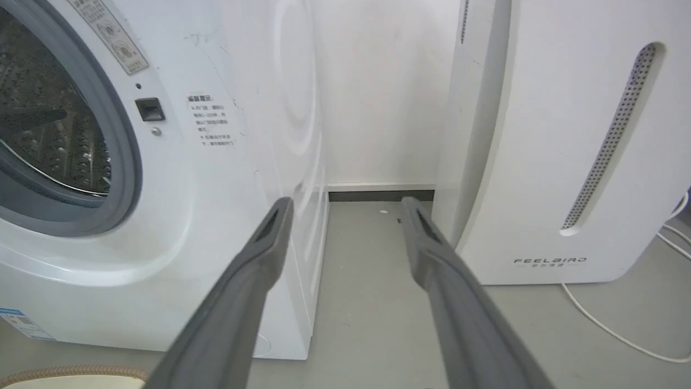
> In three-dimensional space, how far apart are pixel (624, 92) and the white FEELBIRD appliance at (569, 132)? In centimetres, please. Round it. Format: JSON
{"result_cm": 8}
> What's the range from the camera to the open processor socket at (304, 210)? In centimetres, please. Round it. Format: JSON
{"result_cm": null}
